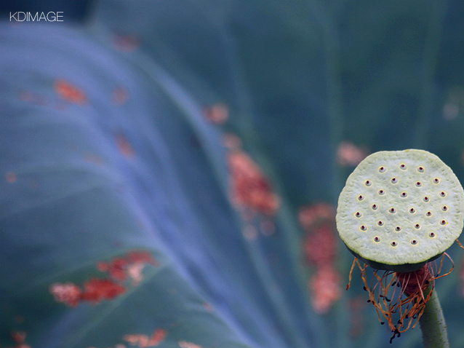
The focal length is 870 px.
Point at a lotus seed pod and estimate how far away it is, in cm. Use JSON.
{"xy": [400, 209], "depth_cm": 50.3}
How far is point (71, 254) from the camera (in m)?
0.591
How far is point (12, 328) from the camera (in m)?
0.585
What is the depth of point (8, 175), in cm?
61.4
